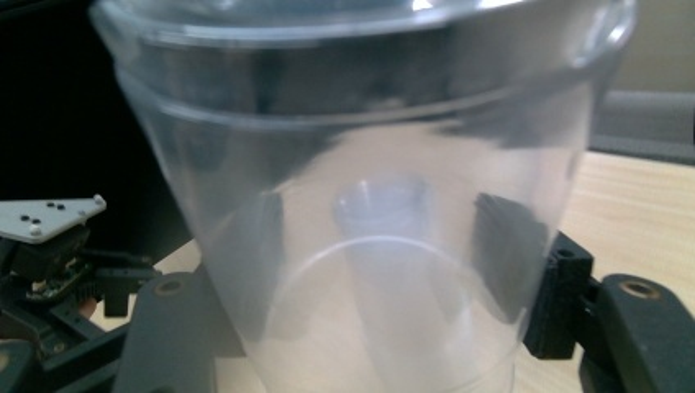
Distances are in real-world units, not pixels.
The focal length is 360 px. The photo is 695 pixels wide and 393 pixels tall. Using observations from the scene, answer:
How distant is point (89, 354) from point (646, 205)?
17.56 inches

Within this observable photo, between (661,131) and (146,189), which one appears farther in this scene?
(661,131)

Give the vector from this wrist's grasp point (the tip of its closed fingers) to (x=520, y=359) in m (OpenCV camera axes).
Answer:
(0.121, 0.116, 0.153)

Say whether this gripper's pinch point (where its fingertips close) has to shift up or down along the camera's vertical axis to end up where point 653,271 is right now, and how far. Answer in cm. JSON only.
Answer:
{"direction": "down", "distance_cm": 5.6}

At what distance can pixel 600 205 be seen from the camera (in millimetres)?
365

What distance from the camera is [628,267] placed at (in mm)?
300

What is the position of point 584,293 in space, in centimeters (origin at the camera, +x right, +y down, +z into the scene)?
(5.0, 2.1, 7.4)

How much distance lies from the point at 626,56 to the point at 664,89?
0.583ft

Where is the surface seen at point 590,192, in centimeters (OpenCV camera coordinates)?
(26.4, -0.4, 38.3)

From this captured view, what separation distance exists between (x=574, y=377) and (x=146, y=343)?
288 mm

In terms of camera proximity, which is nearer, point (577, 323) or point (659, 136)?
point (577, 323)

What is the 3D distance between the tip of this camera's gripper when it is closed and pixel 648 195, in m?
0.39

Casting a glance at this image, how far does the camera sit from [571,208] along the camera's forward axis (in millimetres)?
373

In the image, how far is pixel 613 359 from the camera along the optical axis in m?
0.06

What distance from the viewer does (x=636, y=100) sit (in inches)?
54.88

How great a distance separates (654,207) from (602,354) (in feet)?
1.23

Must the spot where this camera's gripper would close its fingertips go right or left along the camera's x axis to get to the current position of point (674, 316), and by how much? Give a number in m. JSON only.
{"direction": "right", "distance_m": 0.046}

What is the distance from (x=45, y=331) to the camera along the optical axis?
0.748 ft

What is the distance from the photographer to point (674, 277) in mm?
283

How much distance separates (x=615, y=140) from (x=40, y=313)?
6.256 feet

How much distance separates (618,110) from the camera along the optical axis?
1.47 metres

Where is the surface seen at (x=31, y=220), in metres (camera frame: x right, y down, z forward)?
(-0.219, 0.017, 0.246)

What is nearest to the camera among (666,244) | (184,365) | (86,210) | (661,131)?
(184,365)

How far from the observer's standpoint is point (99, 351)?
6.2 cm

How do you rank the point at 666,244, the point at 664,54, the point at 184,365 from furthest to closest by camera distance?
the point at 664,54
the point at 666,244
the point at 184,365
